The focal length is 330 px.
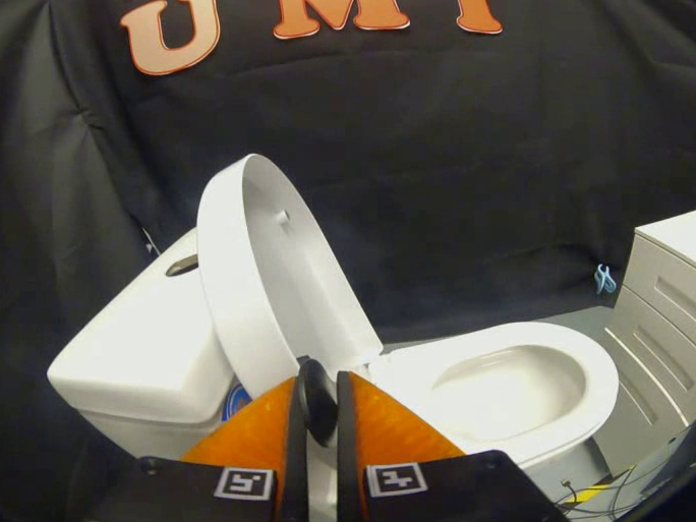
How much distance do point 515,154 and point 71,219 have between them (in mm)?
1368

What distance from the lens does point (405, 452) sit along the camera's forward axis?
89 mm

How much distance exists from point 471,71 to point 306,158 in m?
0.575

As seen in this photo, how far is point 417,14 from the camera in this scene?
2.199ft

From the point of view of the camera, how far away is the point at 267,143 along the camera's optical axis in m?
0.851

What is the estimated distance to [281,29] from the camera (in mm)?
667

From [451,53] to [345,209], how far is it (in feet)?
2.061

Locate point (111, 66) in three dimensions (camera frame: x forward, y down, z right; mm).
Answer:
(671, -703, -736)

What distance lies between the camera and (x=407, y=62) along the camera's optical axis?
0.746 meters

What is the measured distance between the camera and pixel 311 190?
3.062 ft

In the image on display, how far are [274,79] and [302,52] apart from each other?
0.386 feet

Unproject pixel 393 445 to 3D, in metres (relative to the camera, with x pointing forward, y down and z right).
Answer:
(0.093, 0.069, 0.016)

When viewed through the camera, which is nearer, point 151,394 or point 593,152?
point 151,394

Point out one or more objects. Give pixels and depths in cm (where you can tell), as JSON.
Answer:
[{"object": "seat", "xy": [602, 381]}, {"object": "tank", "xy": [150, 346]}, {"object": "small blue clip", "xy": [603, 278], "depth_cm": 100.7}, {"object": "white toilet lid", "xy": [272, 275]}, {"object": "bowl", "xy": [506, 392]}]

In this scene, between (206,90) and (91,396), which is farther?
(206,90)

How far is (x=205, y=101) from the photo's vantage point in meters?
0.769

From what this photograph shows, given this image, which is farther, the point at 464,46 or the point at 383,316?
the point at 383,316

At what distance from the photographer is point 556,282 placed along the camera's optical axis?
1128mm
